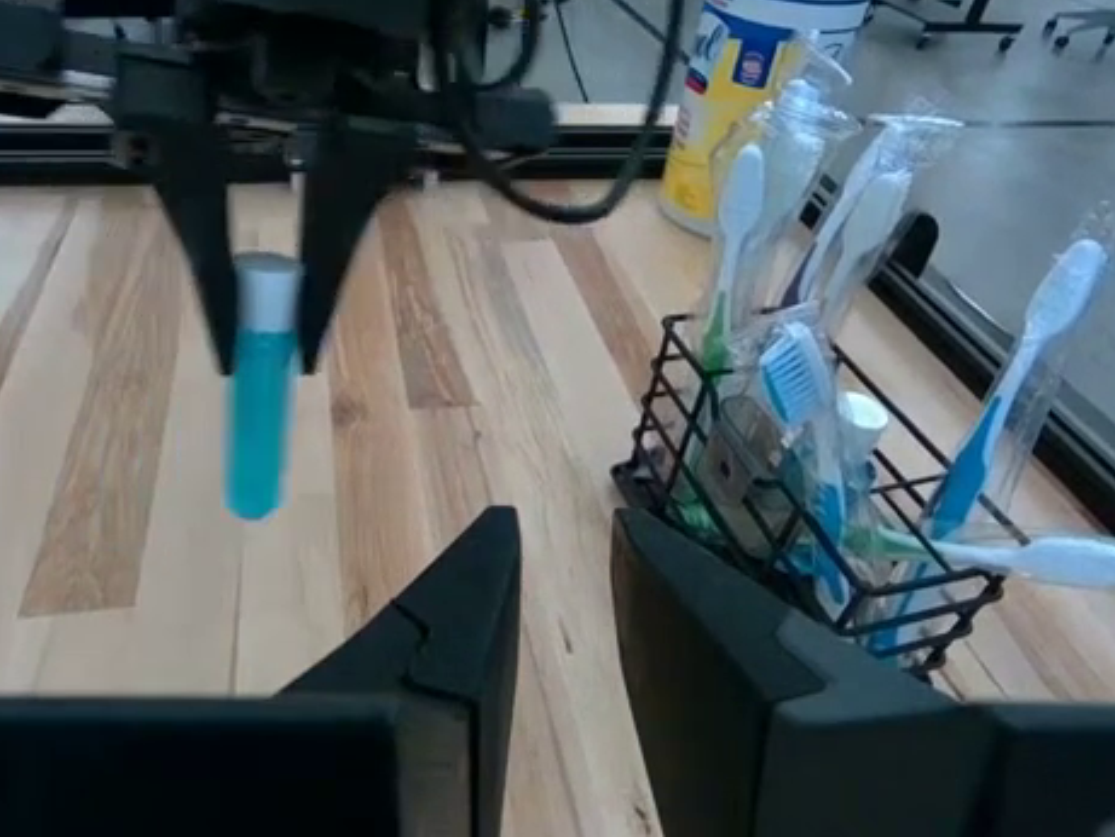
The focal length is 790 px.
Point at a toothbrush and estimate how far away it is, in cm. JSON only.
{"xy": [741, 204], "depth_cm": 27.3}
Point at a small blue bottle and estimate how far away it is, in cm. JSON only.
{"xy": [267, 272], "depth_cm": 24.2}
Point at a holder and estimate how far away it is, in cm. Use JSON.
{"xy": [697, 475], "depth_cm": 33.7}
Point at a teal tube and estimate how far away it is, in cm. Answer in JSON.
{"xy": [262, 349], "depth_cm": 24.9}
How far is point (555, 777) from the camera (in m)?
0.294
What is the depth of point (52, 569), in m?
0.343
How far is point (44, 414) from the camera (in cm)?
41.6
